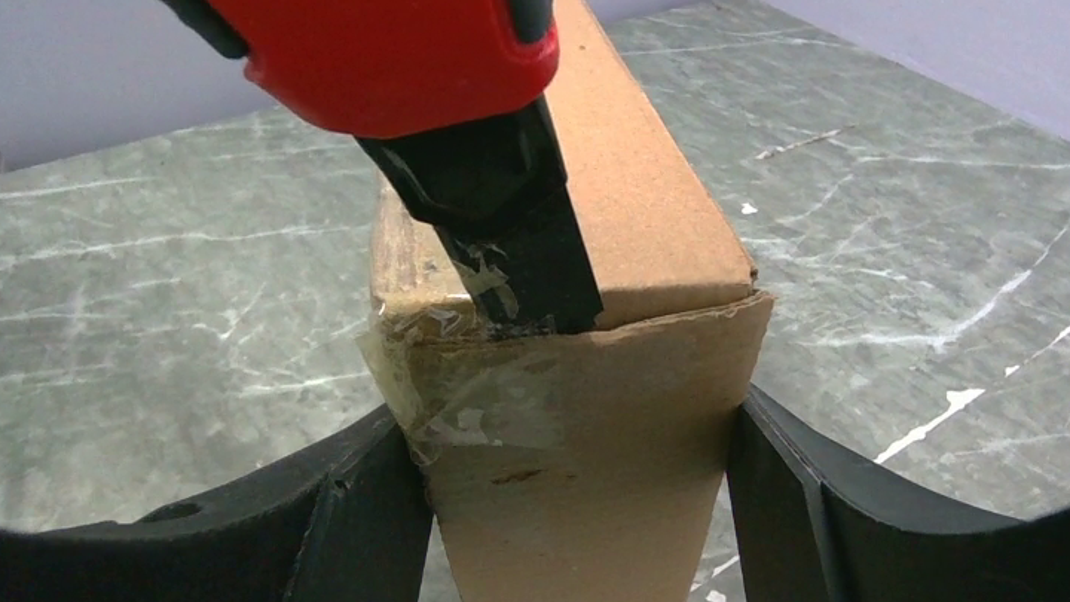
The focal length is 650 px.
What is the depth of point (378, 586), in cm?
10.1
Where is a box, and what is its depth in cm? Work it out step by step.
Position in the image: (566, 428)
Edge pixels: (387, 400), (749, 261)
Span in pixels = sqrt((749 - 387)^2 + (400 - 261)^2) = 388 px
Real span: about 6.1 cm
Depth = focal length * real span / span in pixels = 650 * 6.1 / 388 = 10.2 cm
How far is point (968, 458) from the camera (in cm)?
29.1
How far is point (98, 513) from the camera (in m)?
0.272
